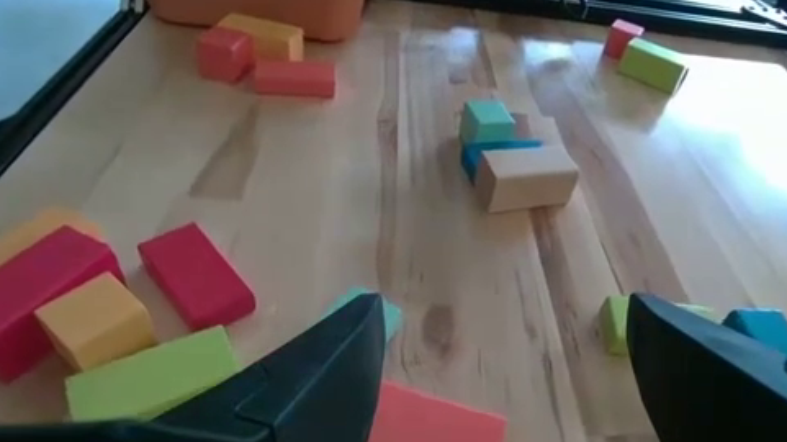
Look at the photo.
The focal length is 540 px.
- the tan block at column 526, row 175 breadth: 3.7 cm.
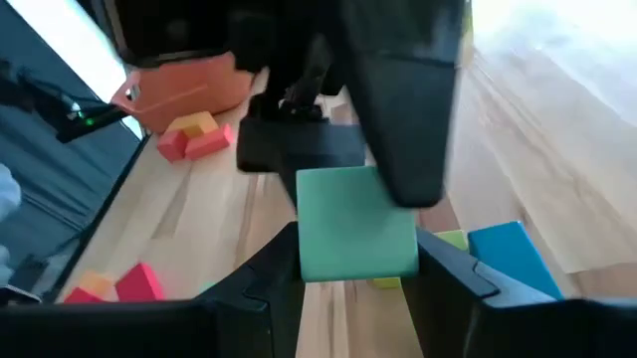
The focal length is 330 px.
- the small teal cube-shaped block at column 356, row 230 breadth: 3.0 cm.
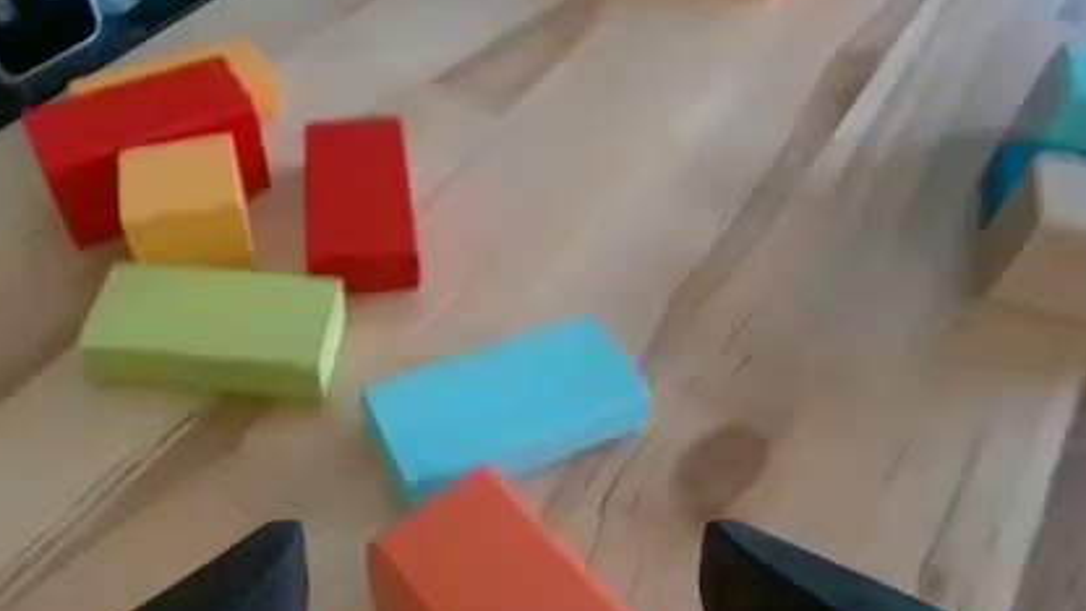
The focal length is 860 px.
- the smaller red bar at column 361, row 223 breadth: 2.9 cm.
